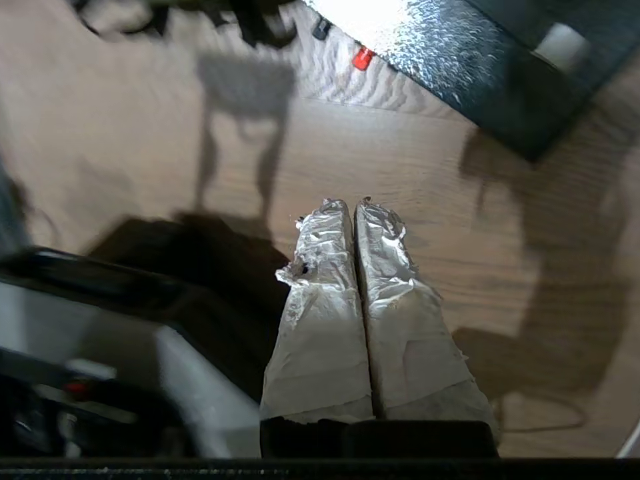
<question>Tell me how far it is between point (183,287) and point (577,151). Report lengths in cm. Roughly is fine. Tell me briefly.</question>
<answer>Close to 48cm.</answer>
<question>Distance of point (109,202) from the lens? Report lengths in cm. Roughly is fine. Tell me briefly.</question>
<answer>Somewhere near 68cm.</answer>
<question>What's farther from the viewpoint: point (512,112) or point (577,151)? Tell me briefly.</question>
<answer>Point (577,151) is the more distant one.</answer>
<question>Tell me how far into the scene point (19,364) sits, measured from the camera. Report lengths in cm. Roughly is fine. Tell me briefly.</question>
<answer>That's 48cm.</answer>
<question>Depth of point (42,320) from the viewer? Report lengths in cm. Roughly is fine. Tell me briefly.</question>
<answer>I'd estimate 44cm.</answer>
<question>please estimate depth for point (183,287)
Report lengths in cm. Roughly is fine. Tell me briefly.</question>
<answer>I'd estimate 47cm.</answer>
<question>Give me the direct distance from point (19,364) to point (539,213). Report lengths in cm. Roughly is fine. Tell me briefly.</question>
<answer>Looks like 65cm.</answer>
